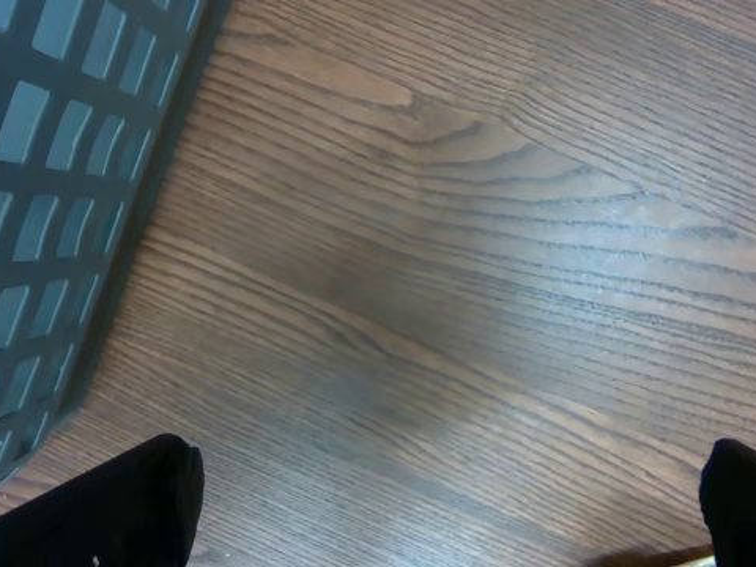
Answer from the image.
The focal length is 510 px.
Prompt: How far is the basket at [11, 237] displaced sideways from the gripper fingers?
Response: 14.7cm left.

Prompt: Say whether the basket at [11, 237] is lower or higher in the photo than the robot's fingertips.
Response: Higher.

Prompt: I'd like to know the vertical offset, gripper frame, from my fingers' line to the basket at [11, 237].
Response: 1.0cm up.

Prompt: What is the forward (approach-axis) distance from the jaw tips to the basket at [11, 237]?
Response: 9.3cm.

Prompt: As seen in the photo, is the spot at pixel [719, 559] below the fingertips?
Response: Yes.

